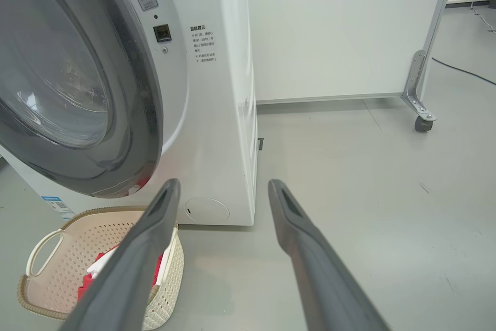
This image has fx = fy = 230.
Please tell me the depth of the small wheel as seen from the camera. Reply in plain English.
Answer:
The estimated depth of the small wheel from the camera is 73.9 cm.
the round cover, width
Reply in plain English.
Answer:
The round cover is approximately 10.8 cm in width.
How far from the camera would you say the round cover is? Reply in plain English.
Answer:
Looking through the camera, the round cover is about 53.9 cm away.
